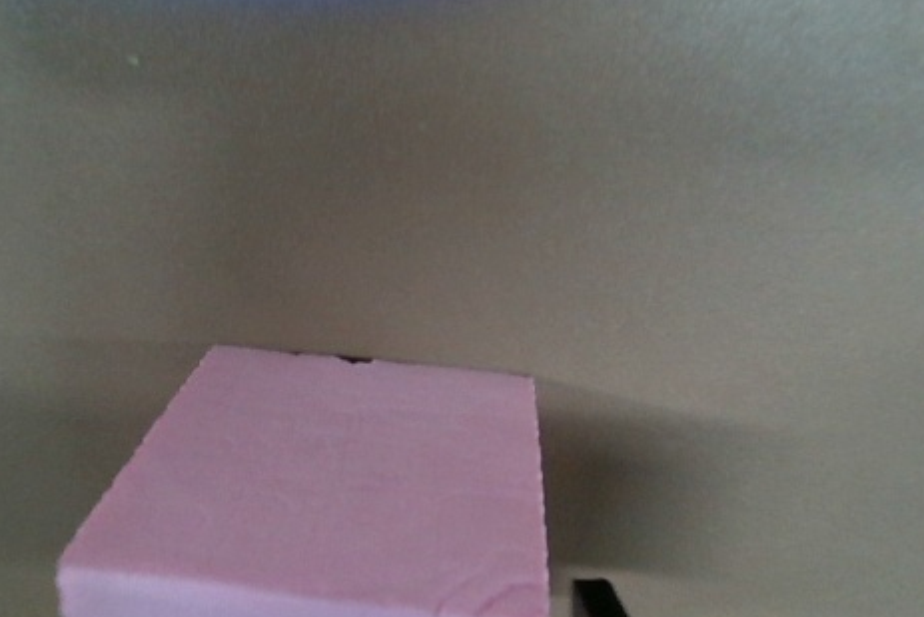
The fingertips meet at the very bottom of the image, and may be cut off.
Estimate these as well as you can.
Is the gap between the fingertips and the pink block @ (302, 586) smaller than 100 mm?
yes
